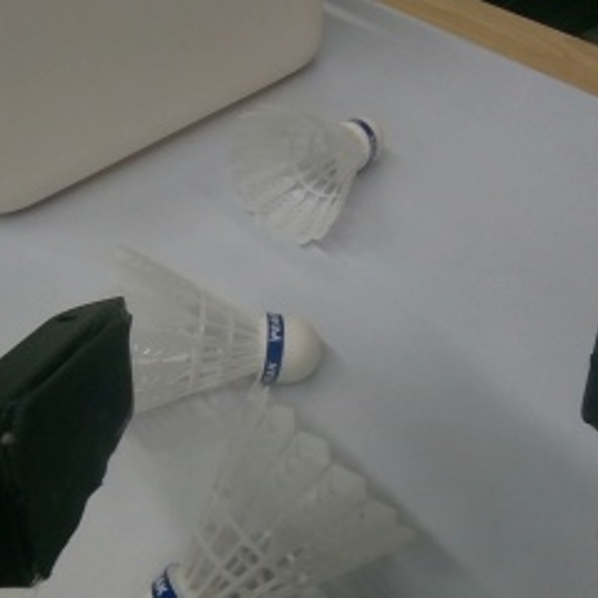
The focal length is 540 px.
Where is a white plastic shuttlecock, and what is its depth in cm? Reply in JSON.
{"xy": [297, 158], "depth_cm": 27.7}
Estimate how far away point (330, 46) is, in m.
0.372
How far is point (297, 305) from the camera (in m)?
0.237
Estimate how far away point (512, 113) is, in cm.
32.0
